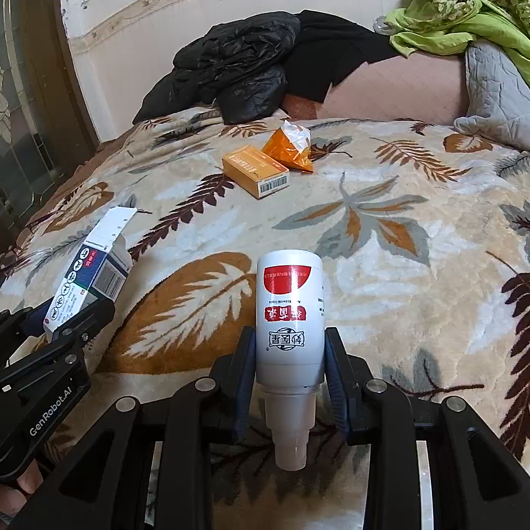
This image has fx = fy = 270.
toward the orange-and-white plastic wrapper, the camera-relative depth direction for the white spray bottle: farther
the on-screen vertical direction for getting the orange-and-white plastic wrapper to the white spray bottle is down
